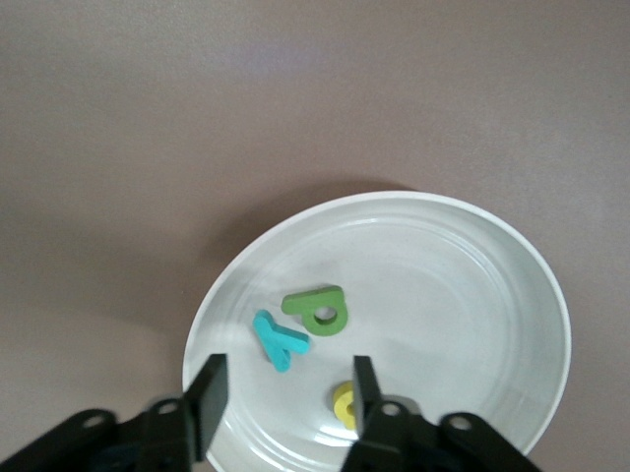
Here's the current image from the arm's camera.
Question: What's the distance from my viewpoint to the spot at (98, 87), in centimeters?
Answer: 17 centimeters.

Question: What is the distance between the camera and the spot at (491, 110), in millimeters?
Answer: 185 millimeters.

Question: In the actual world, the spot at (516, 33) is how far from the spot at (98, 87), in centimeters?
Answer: 19 centimeters.

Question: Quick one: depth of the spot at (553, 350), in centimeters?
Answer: 20 centimeters.

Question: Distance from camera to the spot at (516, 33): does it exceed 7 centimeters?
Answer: Yep.

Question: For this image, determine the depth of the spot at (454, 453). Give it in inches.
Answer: 4 inches.

